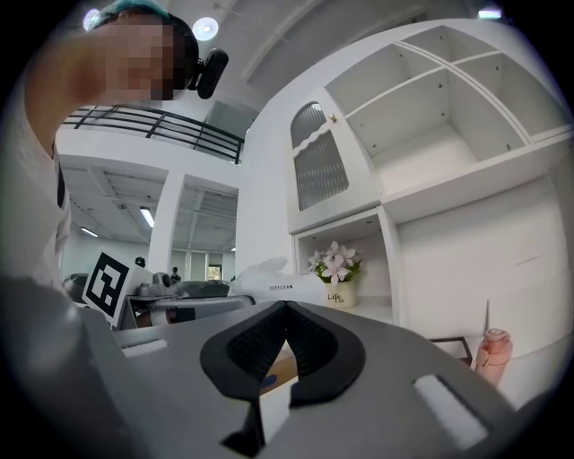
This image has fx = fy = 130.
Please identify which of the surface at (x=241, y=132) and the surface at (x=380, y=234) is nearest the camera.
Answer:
Should be the surface at (x=380, y=234).
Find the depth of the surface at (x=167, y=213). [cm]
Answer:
The camera is 117.0 centimetres from the surface at (x=167, y=213).
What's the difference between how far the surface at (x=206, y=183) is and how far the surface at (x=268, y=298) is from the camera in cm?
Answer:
by 147.0 centimetres
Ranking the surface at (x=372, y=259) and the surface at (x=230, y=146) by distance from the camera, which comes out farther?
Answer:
Looks like the surface at (x=230, y=146).
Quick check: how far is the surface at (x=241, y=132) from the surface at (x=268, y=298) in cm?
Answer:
My estimate is 420.8 centimetres.
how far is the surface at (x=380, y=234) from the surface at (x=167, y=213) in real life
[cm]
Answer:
I get 179.7 centimetres.
